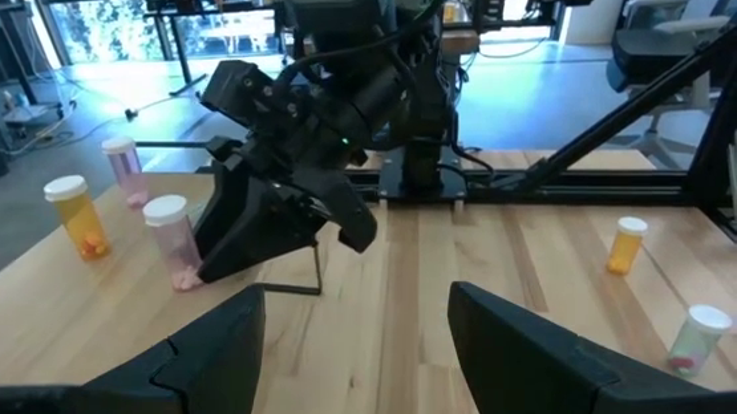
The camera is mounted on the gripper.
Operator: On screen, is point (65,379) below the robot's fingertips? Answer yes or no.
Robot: Yes.
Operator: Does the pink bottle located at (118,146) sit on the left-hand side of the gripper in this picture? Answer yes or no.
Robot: Yes.
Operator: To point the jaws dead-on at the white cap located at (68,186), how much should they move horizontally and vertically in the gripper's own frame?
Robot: 19.6 centimeters left; 2.4 centimeters down.
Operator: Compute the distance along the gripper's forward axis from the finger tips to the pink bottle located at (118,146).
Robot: 30.9 centimeters.
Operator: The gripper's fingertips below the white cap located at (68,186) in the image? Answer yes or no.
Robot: Yes.
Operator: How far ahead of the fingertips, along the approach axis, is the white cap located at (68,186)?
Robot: 21.3 centimeters.
